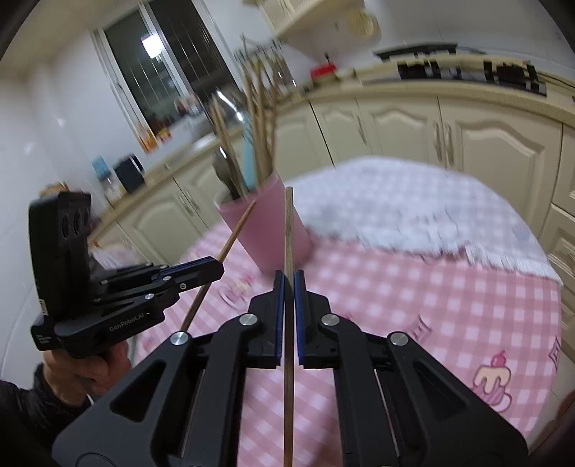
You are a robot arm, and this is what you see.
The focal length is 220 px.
Please report the distance between the lens and the point at (477, 264). Answer in inches.

Approx. 6.4 inches.

Is the point at (396, 337) or is the point at (455, 295) the farther one from the camera?

The point at (455, 295).

How far is the point at (455, 295) from the point at (477, 264) in inches?

Approx. 1.8 inches.

